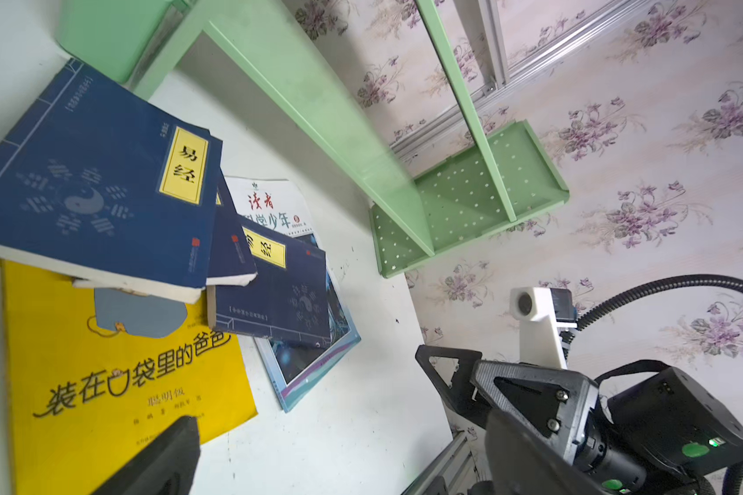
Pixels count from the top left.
Relative to the jaws, the side-to-side position of the yellow book at 120,361 is 153 millimeters to the left.
From the hand's current position, the small navy book at 88,199 is to the left.
Pointing the TCP at the small navy book at 88,199 means moving it in the image up.
Ignoring sideways offset, the small navy book at 88,199 is ahead of the fingertips along the gripper's pointing direction by 138 millimeters.
For the fingertips to be even with the yellow book at 120,361, the arm must advance 95 millimeters.
